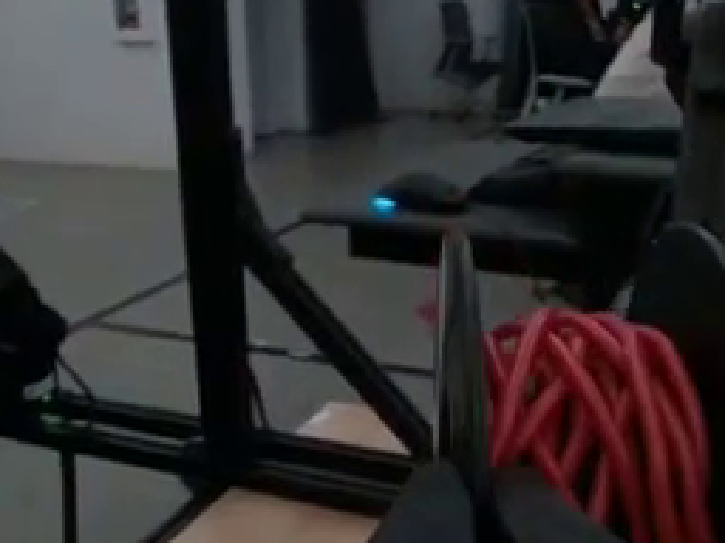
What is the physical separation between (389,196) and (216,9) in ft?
1.77

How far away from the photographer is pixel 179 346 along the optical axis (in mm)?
3166

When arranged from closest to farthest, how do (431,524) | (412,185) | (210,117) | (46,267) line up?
(431,524)
(210,117)
(412,185)
(46,267)

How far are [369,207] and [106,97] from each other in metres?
4.88

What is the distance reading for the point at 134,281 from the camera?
3.83m

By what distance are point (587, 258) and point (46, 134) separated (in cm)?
534.8

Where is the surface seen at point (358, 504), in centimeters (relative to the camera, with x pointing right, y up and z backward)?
(-0.3, -18.7, -72.0)

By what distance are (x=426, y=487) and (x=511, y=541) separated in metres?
0.01

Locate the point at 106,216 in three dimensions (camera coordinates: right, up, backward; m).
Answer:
(-1.335, 0.279, -4.875)

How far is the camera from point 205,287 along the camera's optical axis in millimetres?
717

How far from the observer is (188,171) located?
68.8 cm

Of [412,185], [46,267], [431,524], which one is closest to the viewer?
[431,524]

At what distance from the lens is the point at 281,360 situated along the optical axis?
3.00 metres

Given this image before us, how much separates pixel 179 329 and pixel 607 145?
2.46m

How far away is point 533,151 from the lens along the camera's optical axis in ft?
3.87

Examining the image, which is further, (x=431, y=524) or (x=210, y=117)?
(x=210, y=117)

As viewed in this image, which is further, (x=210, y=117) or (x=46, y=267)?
(x=46, y=267)

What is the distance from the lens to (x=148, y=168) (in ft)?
19.00

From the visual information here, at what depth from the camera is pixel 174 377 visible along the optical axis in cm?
292.0

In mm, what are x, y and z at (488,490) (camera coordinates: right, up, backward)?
(13, -22, -91)

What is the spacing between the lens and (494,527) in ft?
0.28

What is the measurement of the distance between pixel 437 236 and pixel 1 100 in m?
5.37
